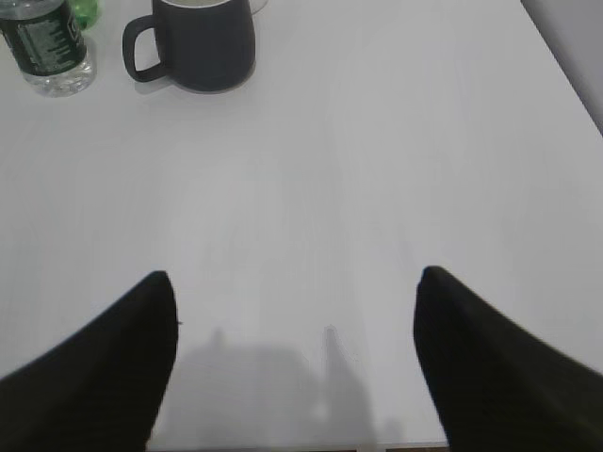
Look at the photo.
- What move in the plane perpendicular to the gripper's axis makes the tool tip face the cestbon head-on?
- Left: 19.9 cm / up: 3.3 cm
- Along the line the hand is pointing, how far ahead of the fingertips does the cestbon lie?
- Roughly 30.2 cm
